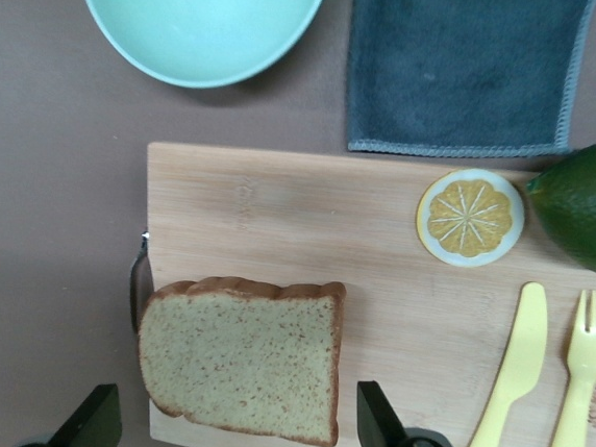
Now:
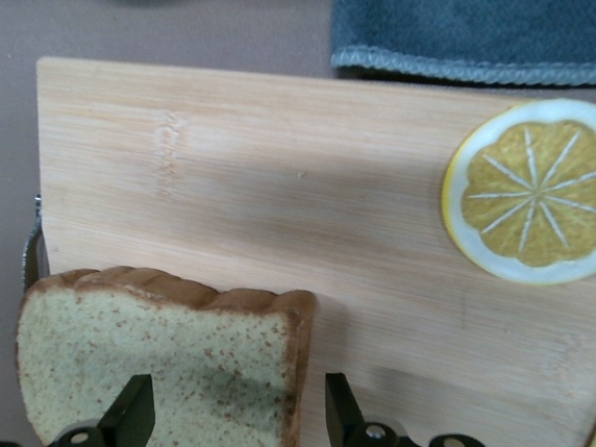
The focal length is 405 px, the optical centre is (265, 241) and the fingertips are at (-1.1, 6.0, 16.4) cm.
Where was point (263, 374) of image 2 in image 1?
[318, 335]
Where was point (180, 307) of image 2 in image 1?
[263, 299]
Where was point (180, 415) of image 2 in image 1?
[263, 369]
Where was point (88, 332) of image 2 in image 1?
[196, 322]
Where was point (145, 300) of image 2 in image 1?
[238, 297]
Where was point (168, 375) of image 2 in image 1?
[255, 344]
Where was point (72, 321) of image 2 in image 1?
[184, 316]
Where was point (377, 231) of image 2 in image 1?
[380, 243]
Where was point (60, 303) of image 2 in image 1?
[175, 305]
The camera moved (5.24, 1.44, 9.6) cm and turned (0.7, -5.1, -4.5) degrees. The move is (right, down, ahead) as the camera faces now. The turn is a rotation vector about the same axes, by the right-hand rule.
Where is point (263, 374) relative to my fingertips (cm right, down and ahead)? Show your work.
Match in image 1: (318, 335)
Lens distortion: small
Corrected for the turn = (318, 335) rotated by (-0.7, 5.1, 4.5) degrees = (347, 347)
Parallax in x = 347 - 263 = 84 px
Pixels from centre = 347 - 265 = 82 px
Depth = (focal length * move right - pixels from centre * move ahead) / parallax = (405 * 5.24 - 82 * 9.6) / 84 = (2122.2 - 787.2) / 84 = 1335 / 84 = 15.9 cm
Right of the camera = (x - centre x) * depth / focal length = (263 - 265) * 15.9 / 405 = -0.1 cm
Down from the camera = (y - centre y) * depth / focal length = (374 - 241) * 15.9 / 405 = 5.2 cm
From the fingertips = (right, down, depth) - fingertips = (-0.1, 5.2, 15.9) - (-1.1, 6.0, 16.4) = (1.0, -0.8, -0.5) cm
Between the fingers? yes
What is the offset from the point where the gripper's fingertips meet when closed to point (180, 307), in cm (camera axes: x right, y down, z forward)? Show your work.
Match in image 1: (263, 299)
Lens distortion: small
Corrected for the turn = (263, 299) rotated by (-0.7, 5.1, 4.5) degrees = (294, 305)
Parallax in x = 294 - 180 = 114 px
Pixels from centre = 294 - 265 = 29 px
Depth = (focal length * move right - pixels from centre * move ahead) / parallax = (405 * 5.24 - 29 * 9.6) / 114 = (2122.2 - 278.4) / 114 = 1843.8 / 114 = 16.2 cm
Right of the camera = (x - centre x) * depth / focal length = (180 - 265) * 16.2 / 405 = -3.4 cm
Down from the camera = (y - centre y) * depth / focal length = (307 - 241) * 16.2 / 405 = 2.6 cm
From the fingertips = (right, down, depth) - fingertips = (-3.4, 2.6, 16.2) - (-1.1, 6.0, 16.4) = (-2.3, -3.4, -0.2) cm
Between the fingers? no
